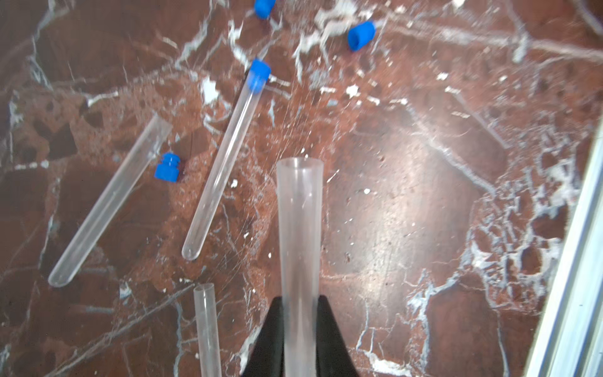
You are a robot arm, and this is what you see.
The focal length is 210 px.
**Question:** Let's figure out how wide the tube at (145, 148) is. A rough figure will do.
**Answer:** 2 cm

